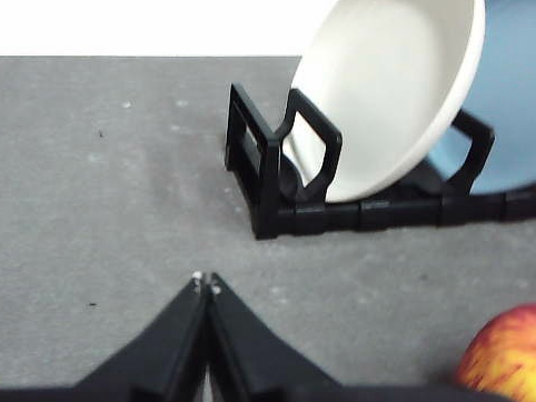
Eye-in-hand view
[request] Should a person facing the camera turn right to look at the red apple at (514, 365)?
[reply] no
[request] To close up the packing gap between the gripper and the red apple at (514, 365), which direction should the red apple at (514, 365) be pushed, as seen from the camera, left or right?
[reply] left
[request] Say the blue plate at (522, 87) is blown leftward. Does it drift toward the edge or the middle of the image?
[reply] the middle
